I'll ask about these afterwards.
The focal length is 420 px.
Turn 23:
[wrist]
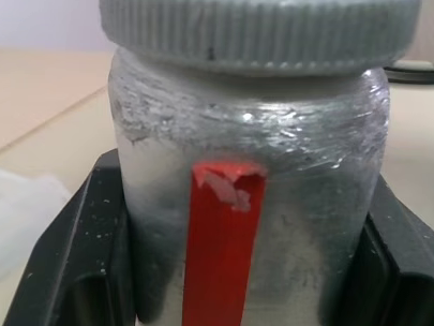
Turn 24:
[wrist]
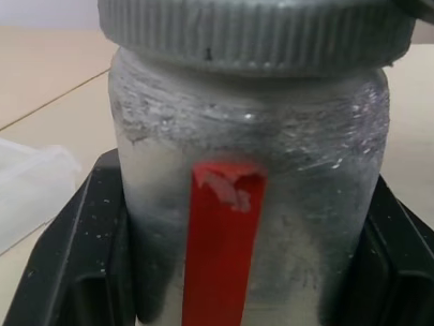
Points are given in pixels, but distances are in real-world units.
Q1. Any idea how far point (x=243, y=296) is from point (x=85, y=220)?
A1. 2.7 cm

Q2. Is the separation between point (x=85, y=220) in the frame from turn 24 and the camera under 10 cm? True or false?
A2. true

